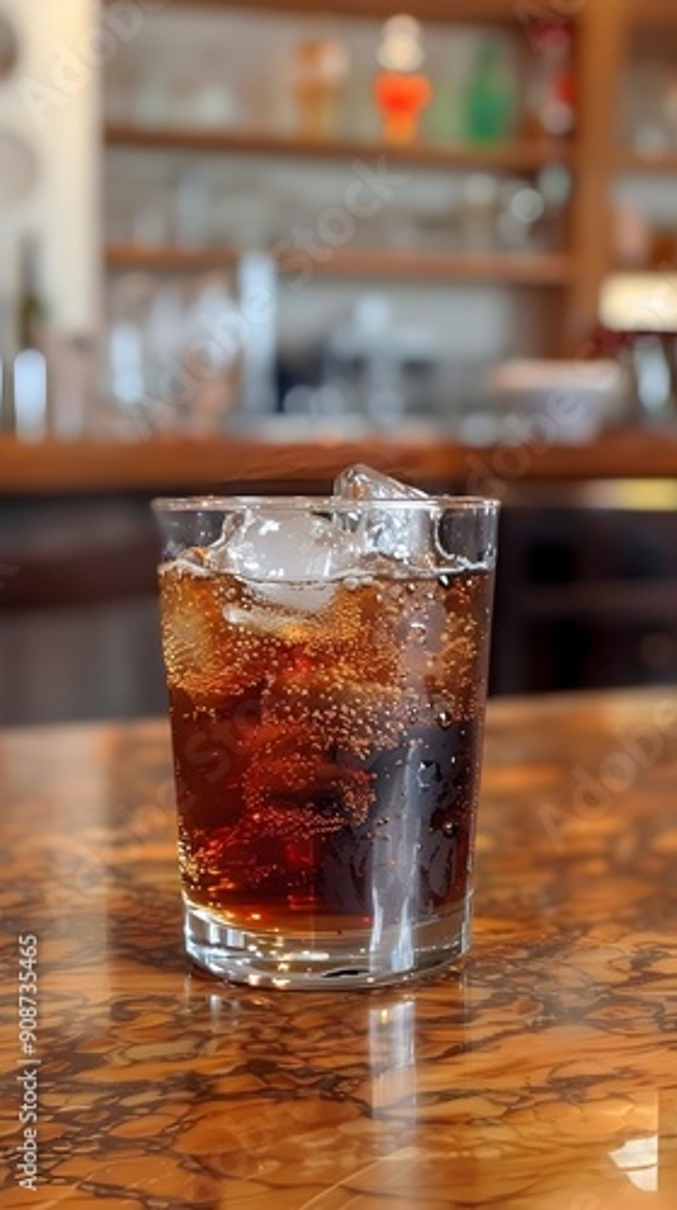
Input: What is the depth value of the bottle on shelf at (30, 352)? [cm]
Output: I'd estimate 393 cm.
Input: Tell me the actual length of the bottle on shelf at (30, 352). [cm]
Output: It's about 29 cm long.
